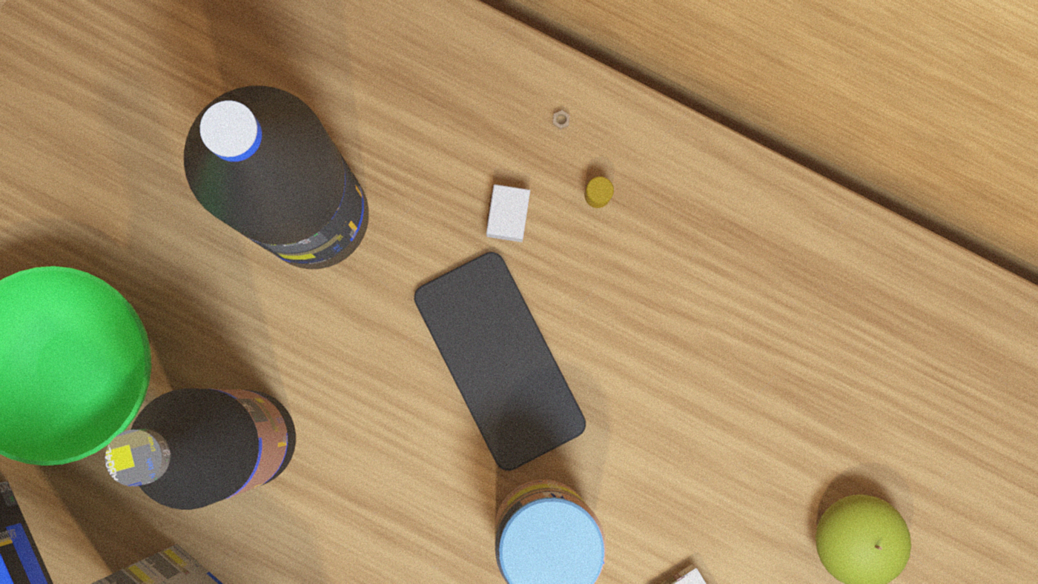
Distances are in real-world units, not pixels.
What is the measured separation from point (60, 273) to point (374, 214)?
0.786ft

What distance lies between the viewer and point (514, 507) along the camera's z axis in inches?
32.36

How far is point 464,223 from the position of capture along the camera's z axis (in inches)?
38.19

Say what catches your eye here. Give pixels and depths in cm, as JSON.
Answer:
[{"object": "bottle", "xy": [276, 176], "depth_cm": 70.2}, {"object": "jar", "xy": [548, 536], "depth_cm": 80.2}]

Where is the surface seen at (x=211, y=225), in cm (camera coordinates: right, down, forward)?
(-24.3, -5.3, 96.6)

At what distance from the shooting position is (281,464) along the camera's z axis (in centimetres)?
91.1

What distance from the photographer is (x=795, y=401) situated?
963mm

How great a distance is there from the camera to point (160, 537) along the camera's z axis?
3.099 ft

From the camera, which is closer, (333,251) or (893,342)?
(333,251)

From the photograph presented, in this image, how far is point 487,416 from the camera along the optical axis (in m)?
0.949

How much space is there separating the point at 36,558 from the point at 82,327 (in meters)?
0.179

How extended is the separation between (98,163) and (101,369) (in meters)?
0.164

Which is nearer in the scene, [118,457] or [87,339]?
[118,457]

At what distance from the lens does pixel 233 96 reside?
721 millimetres

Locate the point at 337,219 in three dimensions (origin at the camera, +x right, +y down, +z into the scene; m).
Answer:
(-0.123, -0.050, 0.830)

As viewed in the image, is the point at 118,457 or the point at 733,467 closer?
the point at 118,457

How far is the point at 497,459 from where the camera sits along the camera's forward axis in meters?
0.946

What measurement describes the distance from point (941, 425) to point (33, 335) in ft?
2.347
